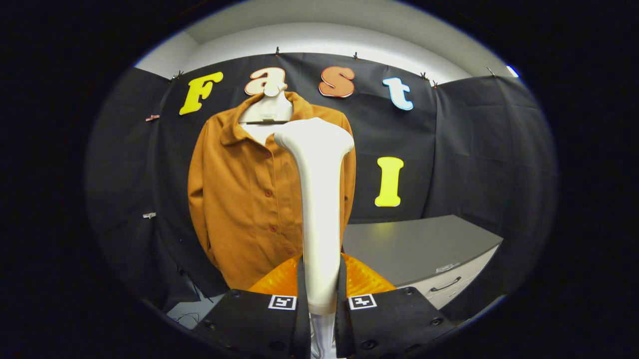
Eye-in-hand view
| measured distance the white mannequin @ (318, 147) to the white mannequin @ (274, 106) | 32.1 cm |
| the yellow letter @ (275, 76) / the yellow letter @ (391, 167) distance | 85.3 cm |
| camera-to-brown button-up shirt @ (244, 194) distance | 34.9 cm |
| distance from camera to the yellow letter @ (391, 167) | 83.6 cm |
